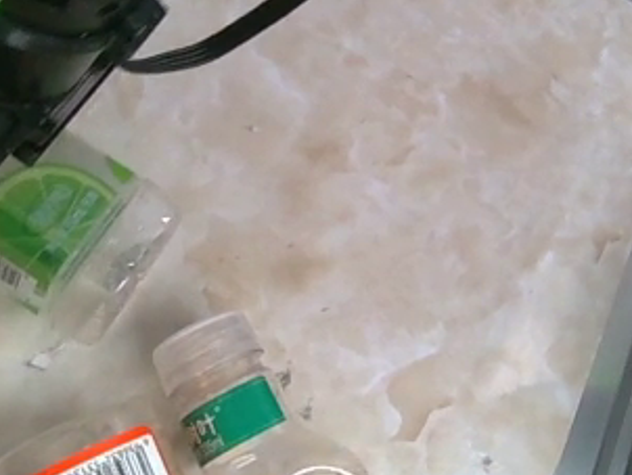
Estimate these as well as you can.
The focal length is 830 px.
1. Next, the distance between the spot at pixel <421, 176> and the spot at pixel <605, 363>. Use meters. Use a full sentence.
The spot at pixel <421, 176> and the spot at pixel <605, 363> are 0.132 m apart.
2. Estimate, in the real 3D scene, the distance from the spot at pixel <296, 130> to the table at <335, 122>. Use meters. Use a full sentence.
A straight line from the spot at pixel <296, 130> to the table at <335, 122> would be 0.024 m long.
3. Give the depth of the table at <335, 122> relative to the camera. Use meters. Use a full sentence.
The estimated depth of the table at <335, 122> from the camera is 0.433 m.
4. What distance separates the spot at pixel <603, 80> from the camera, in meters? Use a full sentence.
The camera depth at the spot at pixel <603, 80> is 0.524 m.
